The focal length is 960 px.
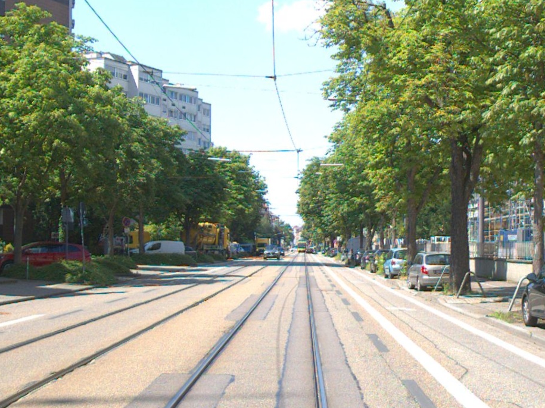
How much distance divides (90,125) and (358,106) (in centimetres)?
1507

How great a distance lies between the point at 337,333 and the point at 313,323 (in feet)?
9.67

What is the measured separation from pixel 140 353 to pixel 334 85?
3158cm

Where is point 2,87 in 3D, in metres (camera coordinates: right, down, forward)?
(-10.66, -4.37, 39.04)

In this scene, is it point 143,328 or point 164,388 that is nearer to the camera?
point 164,388

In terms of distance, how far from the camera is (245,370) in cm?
1163

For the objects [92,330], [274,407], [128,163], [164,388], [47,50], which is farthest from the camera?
[128,163]

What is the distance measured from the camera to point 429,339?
16.2 m

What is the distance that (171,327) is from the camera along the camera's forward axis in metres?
17.9

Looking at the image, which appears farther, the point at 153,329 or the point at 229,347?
the point at 153,329

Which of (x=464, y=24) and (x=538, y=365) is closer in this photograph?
(x=538, y=365)

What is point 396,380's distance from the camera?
10931mm

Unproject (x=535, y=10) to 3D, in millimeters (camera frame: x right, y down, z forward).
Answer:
(3289, -2313, 11964)

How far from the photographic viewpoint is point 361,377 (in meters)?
11.1

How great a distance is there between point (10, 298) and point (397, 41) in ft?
45.1

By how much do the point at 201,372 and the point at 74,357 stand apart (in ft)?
7.73

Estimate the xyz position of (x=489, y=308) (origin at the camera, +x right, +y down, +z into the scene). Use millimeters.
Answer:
(5891, 2711, 25664)

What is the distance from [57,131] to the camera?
40.7 m

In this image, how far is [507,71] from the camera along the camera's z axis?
19.0m

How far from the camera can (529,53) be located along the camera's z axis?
18.7 meters

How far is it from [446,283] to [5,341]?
1926 centimetres

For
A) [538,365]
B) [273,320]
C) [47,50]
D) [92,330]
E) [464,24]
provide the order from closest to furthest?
[538,365], [92,330], [273,320], [464,24], [47,50]

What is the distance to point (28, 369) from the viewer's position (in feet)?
38.6
